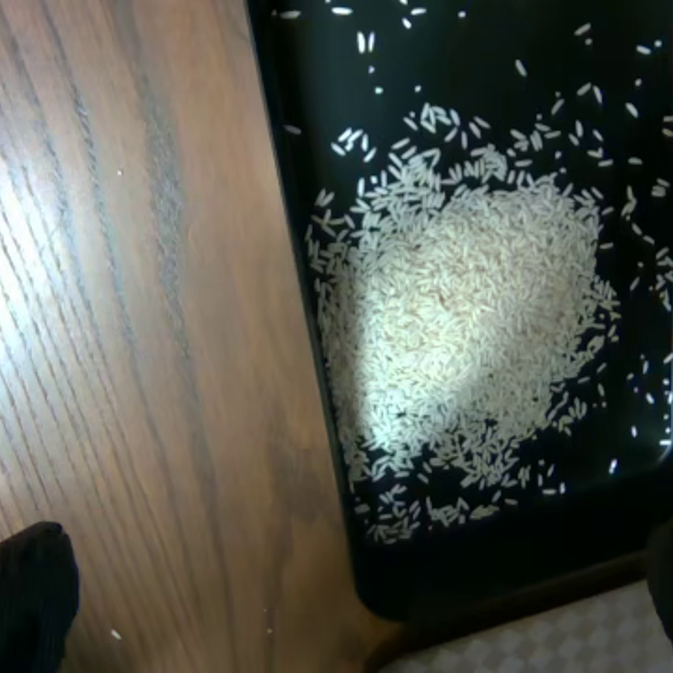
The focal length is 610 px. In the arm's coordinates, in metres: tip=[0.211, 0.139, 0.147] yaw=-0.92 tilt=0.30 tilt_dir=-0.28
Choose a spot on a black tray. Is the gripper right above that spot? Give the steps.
Black tray: at (447, 569)
Spot straight below the gripper: (259, 316)
Gap right in the picture: about 0.083 m
Gap up in the picture: about -0.124 m
Picture right, in the arm's axes = (cos(yaw), sin(yaw)) = (cos(-0.92), sin(-0.92)) = (0.606, -0.796)
Picture up, in the arm's axes = (-sin(yaw), cos(yaw)) = (0.796, 0.606)
Move = gap right * picture right + gap up * picture up = 0.083 * (0.606, -0.796) + (-0.124) * (0.796, 0.606) = (-0.048, -0.141) m
Goal = tip + move = (0.211, 0.139) + (-0.048, -0.141) = (0.163, -0.002) m
Length of the move = sqrt((-0.048)^2 + (-0.141)^2) = 0.149 m
Lined up (within 0.02 m)? 0.149 >= 0.02, so no
